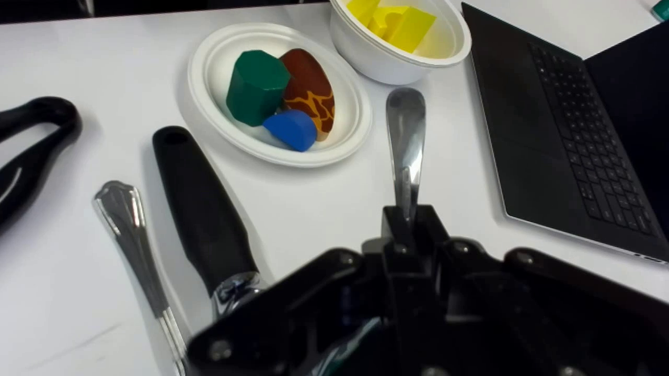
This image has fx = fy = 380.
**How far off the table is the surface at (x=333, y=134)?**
Around 0.0 centimetres.

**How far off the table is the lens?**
Around 23.4 centimetres.

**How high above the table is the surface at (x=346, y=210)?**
Around 0.0 centimetres.

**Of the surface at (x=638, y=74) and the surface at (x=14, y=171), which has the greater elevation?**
The surface at (x=638, y=74).

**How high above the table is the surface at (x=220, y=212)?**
Around 2.6 centimetres.

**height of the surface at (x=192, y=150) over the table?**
Around 1.9 centimetres.

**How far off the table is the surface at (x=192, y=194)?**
Around 2.2 centimetres.

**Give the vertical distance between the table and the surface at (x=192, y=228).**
Around 2.2 centimetres.

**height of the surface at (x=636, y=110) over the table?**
Around 3.6 centimetres.

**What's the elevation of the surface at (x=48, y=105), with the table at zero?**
Around 1.7 centimetres.

